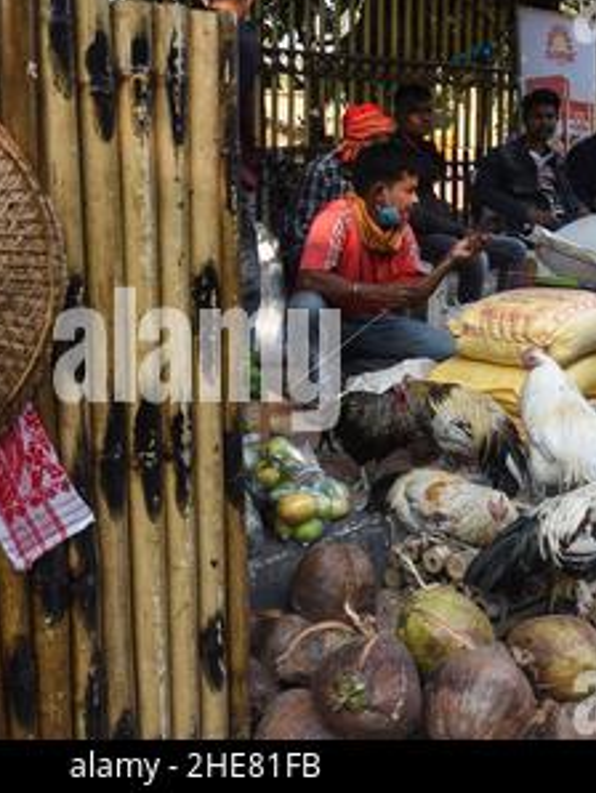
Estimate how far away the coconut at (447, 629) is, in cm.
305.5
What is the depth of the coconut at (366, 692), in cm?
272.7
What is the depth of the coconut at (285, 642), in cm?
303.7
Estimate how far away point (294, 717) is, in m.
2.77
